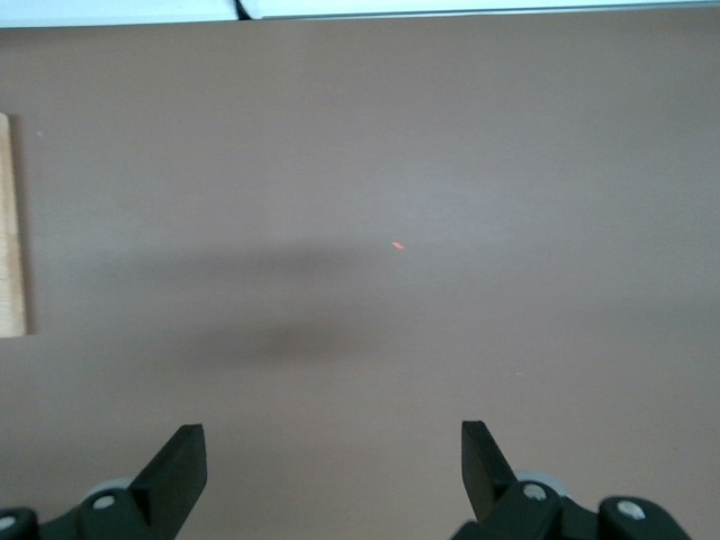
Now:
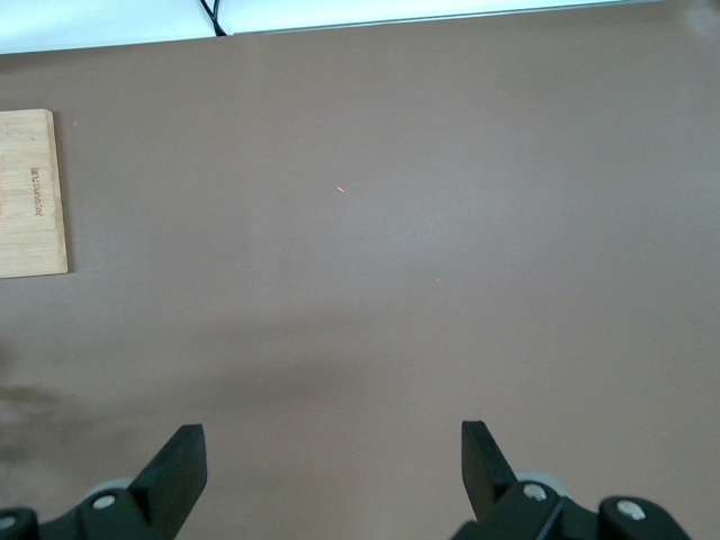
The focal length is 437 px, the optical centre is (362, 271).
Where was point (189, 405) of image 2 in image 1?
hidden
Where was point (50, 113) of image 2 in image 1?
[4, 117]
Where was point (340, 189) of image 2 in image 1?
[397, 244]
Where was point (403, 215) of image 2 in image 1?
[480, 284]
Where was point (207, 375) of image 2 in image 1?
hidden
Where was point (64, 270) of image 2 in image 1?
[20, 332]
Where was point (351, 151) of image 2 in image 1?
[416, 192]
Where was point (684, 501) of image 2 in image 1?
out of view
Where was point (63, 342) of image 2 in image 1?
[18, 424]
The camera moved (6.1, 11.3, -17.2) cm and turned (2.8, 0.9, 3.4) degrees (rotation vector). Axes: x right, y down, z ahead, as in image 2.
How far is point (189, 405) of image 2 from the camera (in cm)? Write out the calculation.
Match in image 1: hidden, so can't triangulate
Depth ≈ 64.6 cm
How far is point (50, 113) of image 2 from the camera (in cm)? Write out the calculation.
Match in image 1: (4, 117)
Lens distortion: small
Corrected for the turn = (4, 117) rotated by (-2.8, -0.9, -3.4) degrees = (-10, 160)
Shift in x = -10 - 50 = -60 px
Pixels from centre = -10 - 362 = -372 px
Depth = (focal length · move right - pixels from centre · move ahead) / shift = (437 · 6.1 - (-372) · (-17.2)) / (-60) = (2665.7 - 6398.4) / (-60) = -3732.7 / (-60) = 62.2 cm
